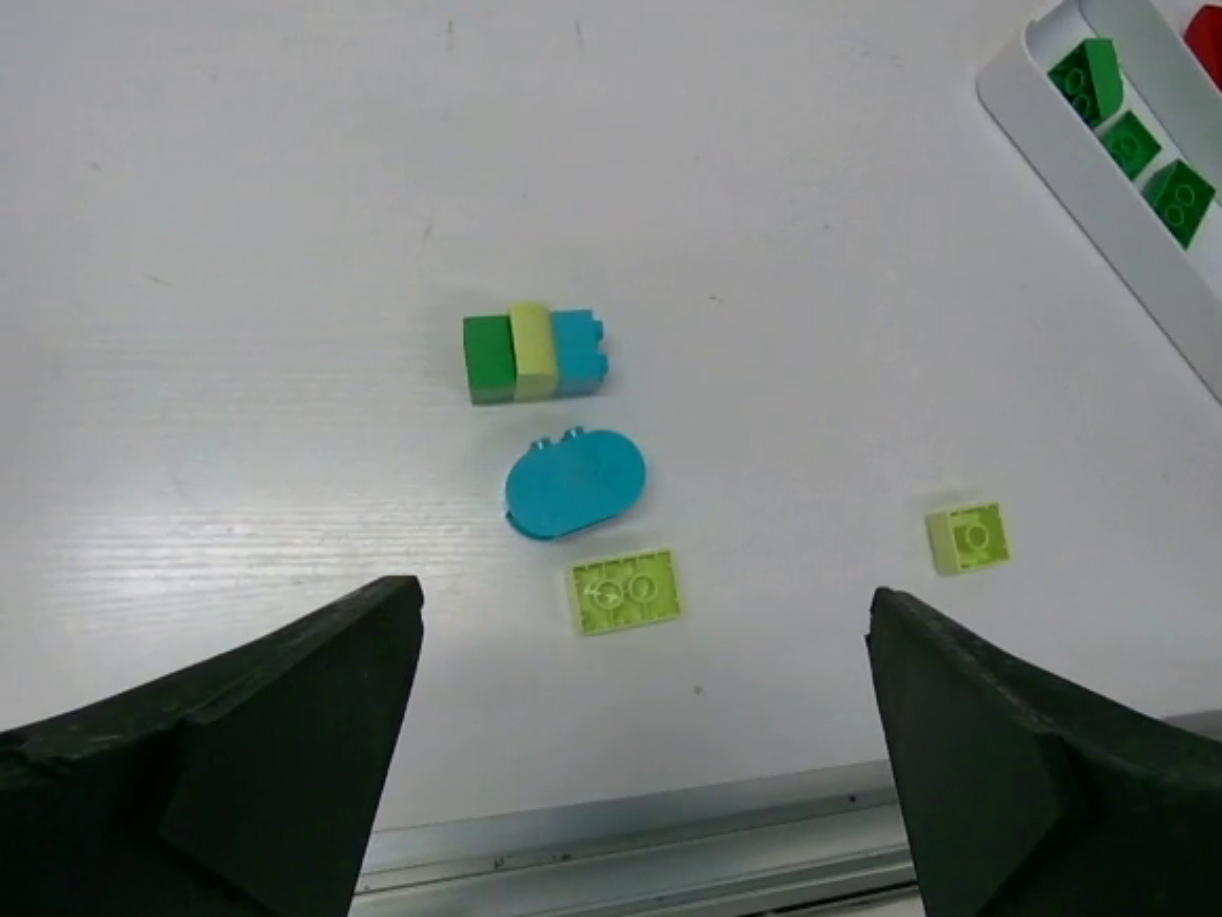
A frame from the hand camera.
Prompt: Starting a slow upward pan at the bottom of the picture, which would a viewer see before the other: the small lime brick at pixel (966, 534) or the dark green lego at pixel (1176, 190)?
[a] the dark green lego
[b] the small lime brick
Response: b

Prompt: Which side of the small lime brick at pixel (966, 534), right or left from the camera's view, can a gripper come in from sideways with no risk of bumping the dark green lego at pixel (1176, 190)?
[a] right
[b] left
Response: b

Prompt: Suppose the dark green lego at pixel (1176, 190) leans over sideways onto the small lime brick at pixel (966, 534). Which side of the dark green lego at pixel (1176, 190) should be propped, left or right, camera's view?
[a] right
[b] left
Response: b

